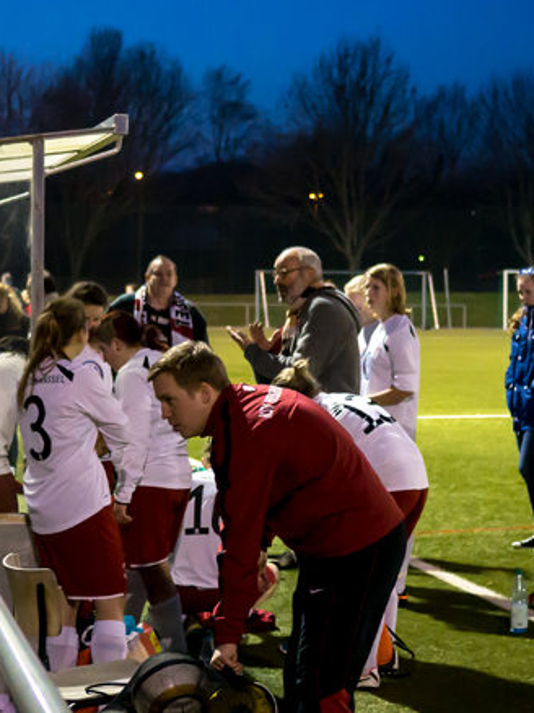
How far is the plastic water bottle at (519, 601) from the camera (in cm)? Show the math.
Edge pixels: (519, 568), (518, 633)
Actual size ≈ 35.2 cm
Size in the image = sqrt((519 - 518)^2 + (633 - 568)^2) = 65 px
Focal length ≈ 1140 px
Distance = focal length * actual size / size in the image = 1140 * 35.2 / 65 = 617.4 cm
